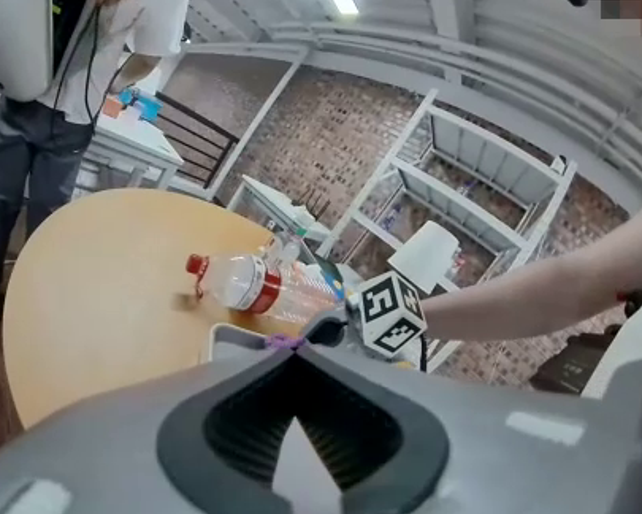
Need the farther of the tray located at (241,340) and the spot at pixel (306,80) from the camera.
The spot at pixel (306,80).
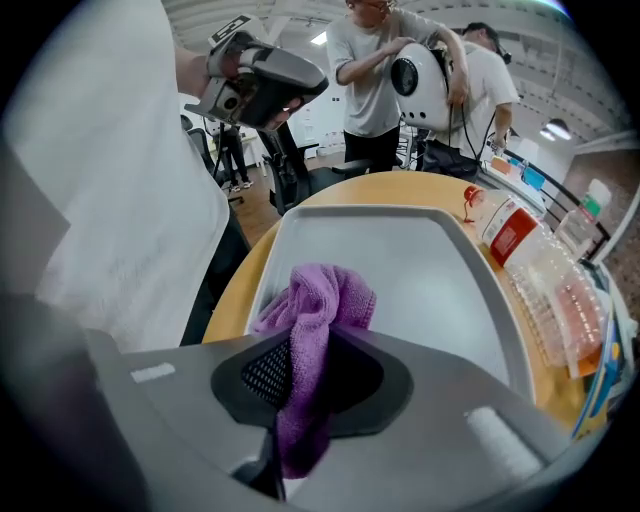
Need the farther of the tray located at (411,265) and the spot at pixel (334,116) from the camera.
The spot at pixel (334,116).
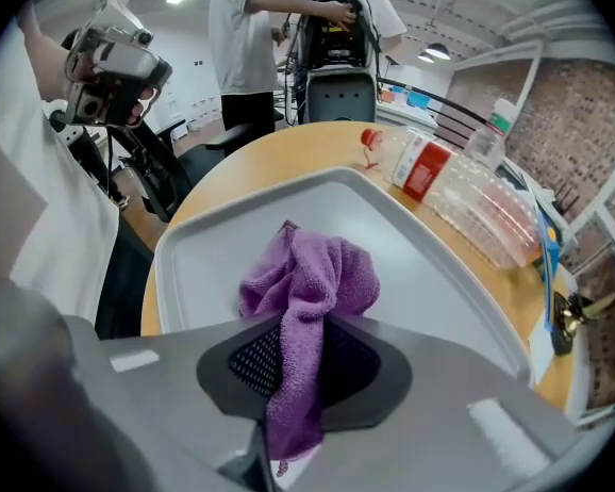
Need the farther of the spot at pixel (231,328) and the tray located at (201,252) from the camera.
The tray located at (201,252).
